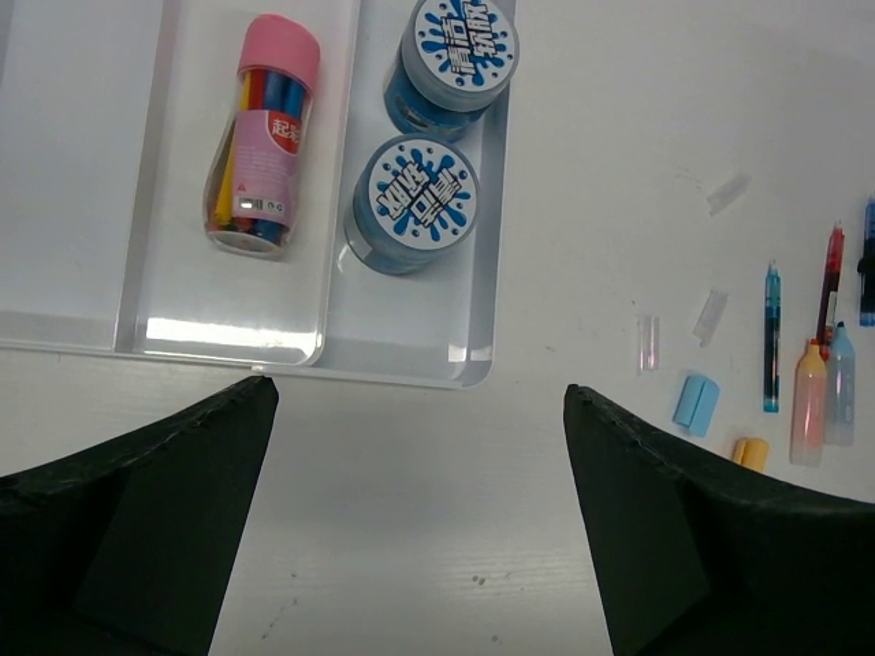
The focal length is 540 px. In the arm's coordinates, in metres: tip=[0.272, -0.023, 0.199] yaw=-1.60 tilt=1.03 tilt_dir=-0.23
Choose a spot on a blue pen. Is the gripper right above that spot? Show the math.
Blue pen: at (773, 280)
Spot straight below the gripper: (333, 392)
Offset right in the image ~ 0.348 m
Offset up in the image ~ 0.093 m
Image right, in the arm's axes = (cos(yaw), sin(yaw)) = (cos(-1.60), sin(-1.60)) = (-0.029, -1.000)
Image up, in the arm's axes = (-sin(yaw), cos(yaw)) = (1.000, -0.029)
Move = offset right * image right + offset up * image up = 0.348 * (-0.029, -1.000) + 0.093 * (1.000, -0.029) = (0.083, -0.351) m
Goal = tip + move = (0.272, -0.023) + (0.083, -0.351) = (0.355, -0.374) m
Distance to move = sqrt(0.083**2 + (-0.351)**2) = 0.361 m
Lined up (within 0.02 m)? 0.361 >= 0.02, so no
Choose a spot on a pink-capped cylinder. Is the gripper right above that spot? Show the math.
Pink-capped cylinder: at (253, 190)
Spot straight below the gripper: (333, 392)
Offset right in the image ~ -0.050 m
Offset up in the image ~ 0.103 m
Image right, in the arm's axes = (cos(yaw), sin(yaw)) = (cos(-1.60), sin(-1.60)) = (-0.029, -1.000)
Image up, in the arm's axes = (-sin(yaw), cos(yaw)) = (1.000, -0.029)
Move = offset right * image right + offset up * image up = -0.050 * (-0.029, -1.000) + 0.103 * (1.000, -0.029) = (0.104, 0.047) m
Goal = tip + move = (0.272, -0.023) + (0.104, 0.047) = (0.376, 0.024) m
Distance to move = sqrt(0.104**2 + 0.047**2) = 0.114 m
Lined up (within 0.02 m)? 0.114 >= 0.02, so no
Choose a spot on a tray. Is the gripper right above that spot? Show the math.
Tray: at (111, 267)
Spot straight below the gripper: (333, 392)
Offset right in the image ~ -0.124 m
Offset up in the image ~ 0.067 m
Image right, in the arm's axes = (cos(yaw), sin(yaw)) = (cos(-1.60), sin(-1.60)) = (-0.029, -1.000)
Image up, in the arm's axes = (-sin(yaw), cos(yaw)) = (1.000, -0.029)
Move = offset right * image right + offset up * image up = -0.124 * (-0.029, -1.000) + 0.067 * (1.000, -0.029) = (0.071, 0.122) m
Goal = tip + move = (0.272, -0.023) + (0.071, 0.122) = (0.343, 0.099) m
Distance to move = sqrt(0.071**2 + 0.122**2) = 0.141 m
Lined up (within 0.02 m)? 0.141 >= 0.02, so no
